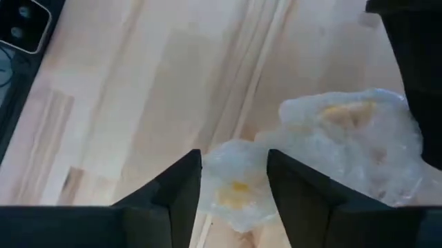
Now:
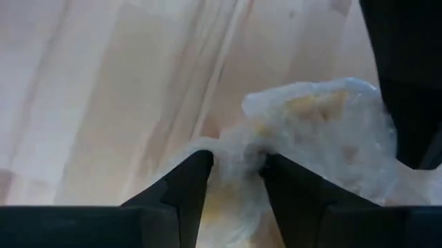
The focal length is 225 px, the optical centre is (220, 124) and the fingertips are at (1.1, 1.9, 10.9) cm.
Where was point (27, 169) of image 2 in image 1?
[94, 167]
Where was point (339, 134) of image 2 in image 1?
[368, 137]
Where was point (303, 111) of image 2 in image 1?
[335, 117]
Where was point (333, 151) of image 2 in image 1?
[362, 152]
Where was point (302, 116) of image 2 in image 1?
[334, 121]
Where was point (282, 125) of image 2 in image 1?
[315, 129]
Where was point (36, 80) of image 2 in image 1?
[103, 93]
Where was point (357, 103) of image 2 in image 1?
[385, 111]
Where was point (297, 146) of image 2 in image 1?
[329, 147]
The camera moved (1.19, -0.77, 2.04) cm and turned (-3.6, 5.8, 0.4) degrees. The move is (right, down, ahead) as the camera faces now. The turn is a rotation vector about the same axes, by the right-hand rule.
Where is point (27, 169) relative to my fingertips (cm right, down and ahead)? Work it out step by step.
Match in image 1: (94, 167)
Lens distortion: small
Corrected for the turn = (94, 167) rotated by (3.6, -5.8, -0.4) degrees = (64, 156)
Disparity in x = 64 − 27 = 37 px
Pixels from centre = 64 − 220 = -156 px
Depth = (focal length × move right − pixels from centre × move ahead) ÷ disparity = (225 × 1.19 − (-156) × 2.04) ÷ 37 = (267.75 − (-318.24)) ÷ 37 = 585.99 ÷ 37 = 15.8 cm
Right of the camera ≈ -13.7 cm
Down from the camera ≈ 3.2 cm
Offset = (right, down, depth) − fingertips = (-13.7, 3.2, 15.8) − (1.1, 1.9, 10.9) = (-14.8, 1.3, 4.9) cm
Would the fingertips close on that exact spot? no
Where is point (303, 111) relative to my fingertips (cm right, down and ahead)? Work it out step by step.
Match in image 1: (335, 117)
Lens distortion: small
Corrected for the turn = (335, 117) rotated by (3.6, -5.8, -0.4) degrees = (308, 103)
Disparity in y = 103 − 111 = -8 px, too small to triangulate
Depth ≈ 12.1 cm
Right of the camera = (x − centre x) × depth ÷ focal length = (303 − 220) × 12.1 ÷ 225 = 4.5 cm
Down from the camera = (y − centre y) × depth ÷ focal length = (111 − 124) × 12.1 ÷ 225 = -0.7 cm
Offset = (right, down, depth) − fingertips = (4.5, -0.7, 12.1) − (1.1, 1.9, 10.9) = (3.4, -2.6, 1.2) cm
Would the fingertips close on that exact spot? no
